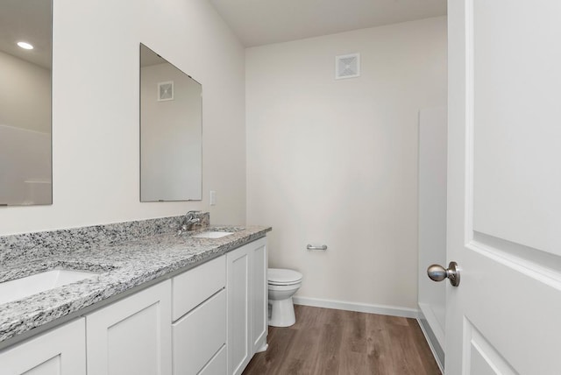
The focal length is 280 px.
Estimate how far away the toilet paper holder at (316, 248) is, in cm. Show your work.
Endpoints: (306, 247), (327, 248)
Real size ≈ 20.9 cm
Apparent size = √((327 - 306)² + (248 - 247)²) = 21 px
Distance from the camera = focal length × real size / apparent size = 280 × 20.9 / 21 = 278.7 cm
